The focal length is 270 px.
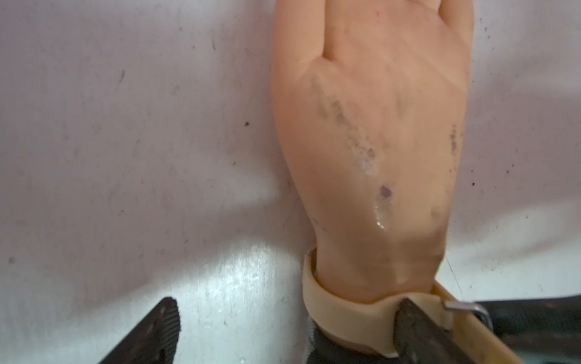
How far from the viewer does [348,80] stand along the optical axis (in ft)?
0.276

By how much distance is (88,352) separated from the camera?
0.345ft

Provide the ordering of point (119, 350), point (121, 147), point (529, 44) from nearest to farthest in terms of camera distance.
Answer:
point (119, 350) < point (121, 147) < point (529, 44)

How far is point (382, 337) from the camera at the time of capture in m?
0.100

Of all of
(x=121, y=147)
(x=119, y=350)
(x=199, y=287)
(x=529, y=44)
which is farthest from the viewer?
(x=529, y=44)

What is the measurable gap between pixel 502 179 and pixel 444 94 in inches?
4.61

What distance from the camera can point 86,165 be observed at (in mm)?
91

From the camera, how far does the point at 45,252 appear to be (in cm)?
9.2

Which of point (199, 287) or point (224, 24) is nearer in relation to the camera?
point (224, 24)

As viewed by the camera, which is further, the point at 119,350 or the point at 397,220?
the point at 397,220

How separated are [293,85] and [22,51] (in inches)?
3.27

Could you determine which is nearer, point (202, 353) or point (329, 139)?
point (329, 139)

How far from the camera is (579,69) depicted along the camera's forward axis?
19.2 centimetres

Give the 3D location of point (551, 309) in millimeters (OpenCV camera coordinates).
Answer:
(83, 38, 93)

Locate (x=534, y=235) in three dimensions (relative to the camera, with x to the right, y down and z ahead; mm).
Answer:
(179, 36, 210)

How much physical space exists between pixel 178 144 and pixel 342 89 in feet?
0.204

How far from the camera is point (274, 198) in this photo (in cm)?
12.2

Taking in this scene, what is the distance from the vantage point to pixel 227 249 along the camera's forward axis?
0.119 m

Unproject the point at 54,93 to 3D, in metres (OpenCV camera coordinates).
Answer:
(-0.076, -0.026, 0.082)

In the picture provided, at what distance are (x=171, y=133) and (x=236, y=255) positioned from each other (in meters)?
0.056

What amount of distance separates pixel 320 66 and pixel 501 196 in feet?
0.560

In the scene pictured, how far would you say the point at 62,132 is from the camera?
0.281 feet
